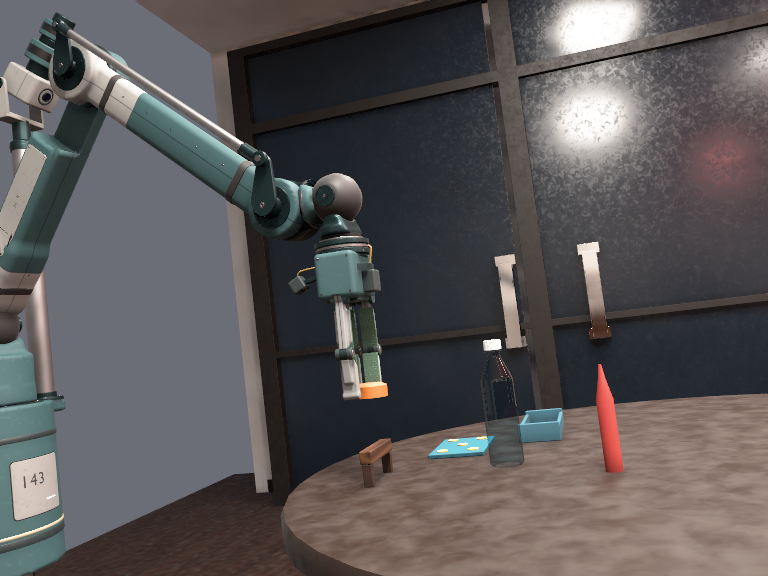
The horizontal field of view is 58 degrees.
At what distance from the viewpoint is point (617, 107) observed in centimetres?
401.6

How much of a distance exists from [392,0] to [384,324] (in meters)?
2.233

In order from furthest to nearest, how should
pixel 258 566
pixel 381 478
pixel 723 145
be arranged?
pixel 723 145 → pixel 258 566 → pixel 381 478

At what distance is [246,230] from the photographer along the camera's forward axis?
15.119 feet

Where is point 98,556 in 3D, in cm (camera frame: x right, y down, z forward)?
(-156.2, 146.9, 378.3)

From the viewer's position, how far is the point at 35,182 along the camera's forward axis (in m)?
1.379

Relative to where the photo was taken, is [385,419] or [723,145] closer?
[723,145]

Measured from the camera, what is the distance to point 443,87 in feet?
14.002

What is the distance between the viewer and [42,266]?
1.481m

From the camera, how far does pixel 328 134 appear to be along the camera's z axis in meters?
4.512

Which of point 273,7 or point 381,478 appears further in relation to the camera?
point 273,7

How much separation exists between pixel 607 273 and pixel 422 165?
1296mm

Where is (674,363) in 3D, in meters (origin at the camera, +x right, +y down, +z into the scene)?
(1.630, 0.424, 3.882)

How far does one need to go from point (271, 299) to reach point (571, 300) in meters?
1.914

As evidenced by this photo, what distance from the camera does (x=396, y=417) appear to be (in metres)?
4.318

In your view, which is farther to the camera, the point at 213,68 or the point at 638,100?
the point at 213,68

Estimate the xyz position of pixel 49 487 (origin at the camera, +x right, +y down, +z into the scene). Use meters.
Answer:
(-0.712, 0.424, 1.472)

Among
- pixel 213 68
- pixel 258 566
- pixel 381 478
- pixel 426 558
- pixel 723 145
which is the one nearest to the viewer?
pixel 426 558

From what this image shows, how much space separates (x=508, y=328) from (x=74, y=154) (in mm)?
3006

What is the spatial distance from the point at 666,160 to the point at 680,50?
0.630 m

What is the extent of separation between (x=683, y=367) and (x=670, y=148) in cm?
123.9

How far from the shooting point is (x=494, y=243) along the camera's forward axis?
4.186m

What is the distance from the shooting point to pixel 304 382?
4.498 meters
